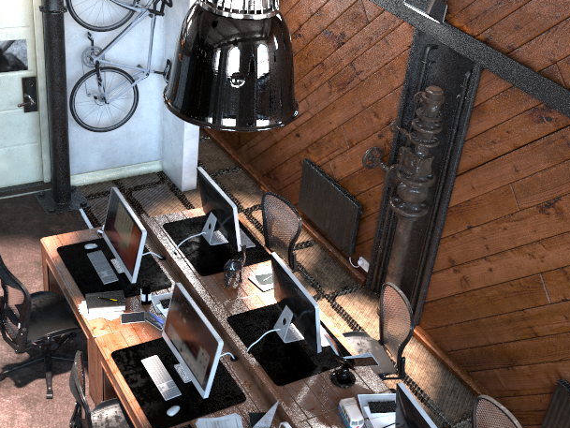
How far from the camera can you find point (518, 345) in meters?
6.63

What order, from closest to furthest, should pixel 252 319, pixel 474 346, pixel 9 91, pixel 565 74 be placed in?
pixel 565 74 < pixel 252 319 < pixel 474 346 < pixel 9 91

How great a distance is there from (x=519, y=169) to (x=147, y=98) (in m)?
4.60

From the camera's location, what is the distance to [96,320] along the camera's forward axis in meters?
6.39

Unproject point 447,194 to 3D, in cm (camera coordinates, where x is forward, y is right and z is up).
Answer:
(696, 138, 17)

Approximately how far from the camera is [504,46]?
6117 millimetres

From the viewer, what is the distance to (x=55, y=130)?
8.54 metres

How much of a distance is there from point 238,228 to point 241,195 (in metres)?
2.54

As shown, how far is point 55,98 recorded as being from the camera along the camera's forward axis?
8348 mm

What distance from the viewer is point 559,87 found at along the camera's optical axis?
5686 millimetres

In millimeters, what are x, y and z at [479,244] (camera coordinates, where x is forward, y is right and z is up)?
(6789, 1617, -256)

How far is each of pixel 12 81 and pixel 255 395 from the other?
14.8ft

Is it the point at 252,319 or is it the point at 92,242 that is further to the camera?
the point at 92,242

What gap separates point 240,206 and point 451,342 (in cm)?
309

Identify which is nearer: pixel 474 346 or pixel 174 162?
pixel 474 346

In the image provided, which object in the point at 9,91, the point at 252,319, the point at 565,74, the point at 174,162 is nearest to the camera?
the point at 565,74

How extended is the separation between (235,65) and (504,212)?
4.38 metres

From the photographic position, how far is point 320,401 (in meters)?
5.89

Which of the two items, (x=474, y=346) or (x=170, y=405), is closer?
(x=170, y=405)

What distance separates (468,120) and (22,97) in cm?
466

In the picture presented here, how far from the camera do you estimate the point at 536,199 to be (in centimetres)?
614

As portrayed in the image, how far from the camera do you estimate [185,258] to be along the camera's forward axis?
7.17 meters

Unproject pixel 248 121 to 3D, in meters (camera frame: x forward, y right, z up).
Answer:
(2.61, -0.11, 0.29)
